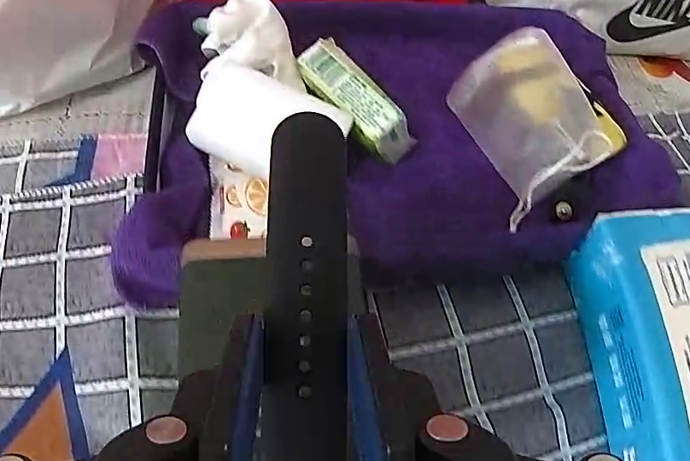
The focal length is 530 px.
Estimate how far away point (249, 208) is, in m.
0.294
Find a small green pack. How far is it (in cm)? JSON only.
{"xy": [354, 99], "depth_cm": 28.9}
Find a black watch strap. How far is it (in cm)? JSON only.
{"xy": [303, 287], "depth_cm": 12.9}
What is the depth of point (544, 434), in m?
0.235
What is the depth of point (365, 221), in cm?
29.6
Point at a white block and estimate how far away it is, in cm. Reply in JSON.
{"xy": [248, 129], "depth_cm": 27.6}
